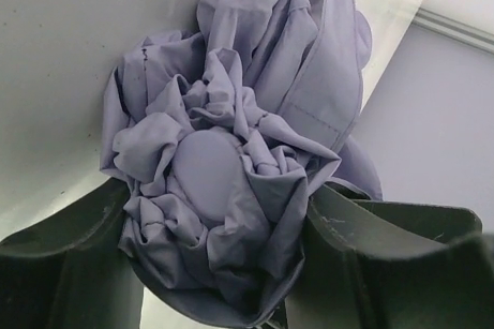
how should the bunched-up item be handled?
grip it gently, avoid snagging it
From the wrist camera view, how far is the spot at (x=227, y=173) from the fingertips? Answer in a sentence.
Measured at the fingertips, my distance to the spot at (x=227, y=173) is 4.9 centimeters.
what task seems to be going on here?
a gripper seems to be grabbing or moving a bunched-up piece of purplish-grey cloth.
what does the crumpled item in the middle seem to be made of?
thin, soft fabric
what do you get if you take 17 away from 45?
45 minus 17 is 28.
